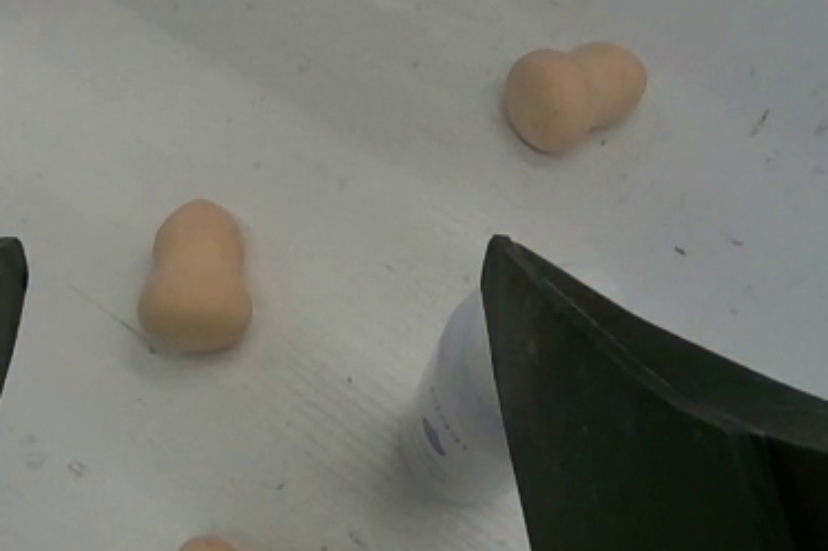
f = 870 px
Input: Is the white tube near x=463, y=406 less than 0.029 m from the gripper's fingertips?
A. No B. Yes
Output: A
